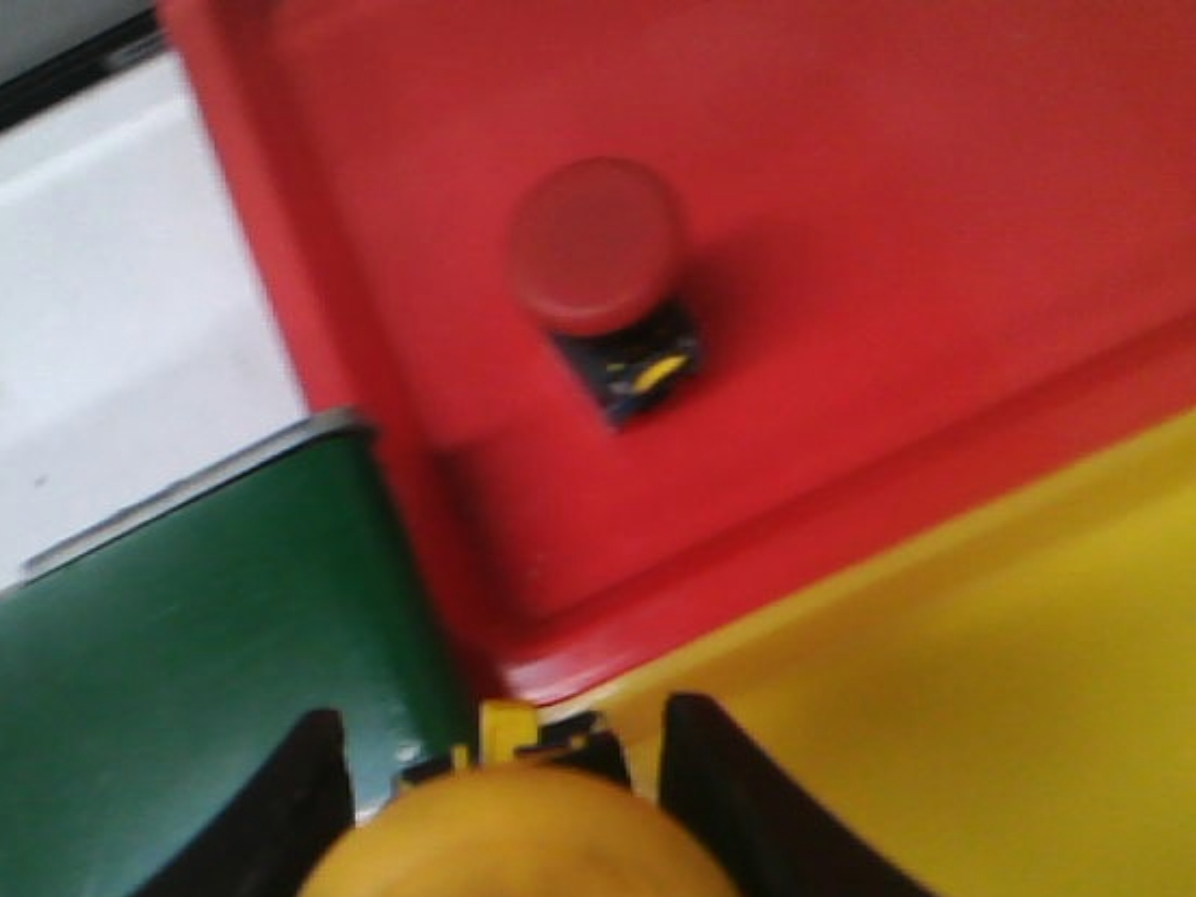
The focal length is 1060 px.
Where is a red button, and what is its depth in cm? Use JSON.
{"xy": [596, 243], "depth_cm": 22.5}
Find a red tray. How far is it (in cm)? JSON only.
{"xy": [939, 196], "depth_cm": 29.3}
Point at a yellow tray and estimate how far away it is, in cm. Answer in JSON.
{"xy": [976, 694], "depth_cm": 26.1}
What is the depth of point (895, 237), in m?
0.29
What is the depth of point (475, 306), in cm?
31.3
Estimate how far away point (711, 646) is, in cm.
24.6
